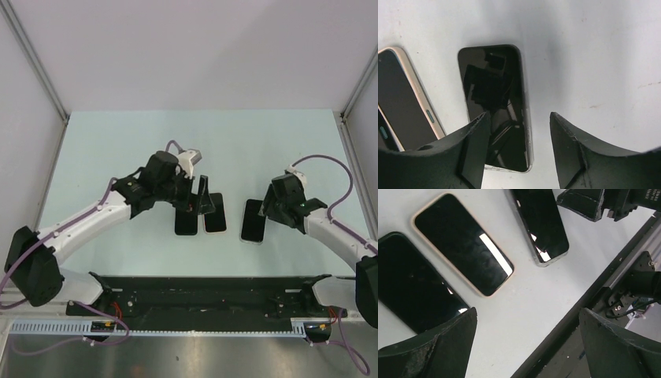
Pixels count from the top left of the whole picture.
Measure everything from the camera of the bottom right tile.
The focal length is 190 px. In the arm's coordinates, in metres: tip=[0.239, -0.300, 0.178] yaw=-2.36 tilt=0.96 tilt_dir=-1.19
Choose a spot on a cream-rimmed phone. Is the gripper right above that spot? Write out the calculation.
Cream-rimmed phone: pixel (462, 244)
Spot straight below the gripper: (476, 299)
Gap right in the picture ≈ -0.022 m
Gap up in the picture ≈ 0.080 m
Picture right, in the arm's axes = (cos(yaw), sin(yaw)) = (cos(-2.36), sin(-2.36)) = (-0.710, -0.704)
Picture up, in the arm's axes = (-sin(yaw), cos(yaw)) = (0.704, -0.710)
Move = gap right × picture right + gap up × picture up = -0.022 × (-0.710, -0.704) + 0.080 × (0.704, -0.710) = (0.072, -0.041) m
New position = tip + move = (0.239, -0.300) + (0.072, -0.041) = (0.311, -0.341) m
Length of the move = √(0.072² + (-0.041)²) = 0.083 m
Lined up (within 0.02 m)? 0.083 ≥ 0.02, so no
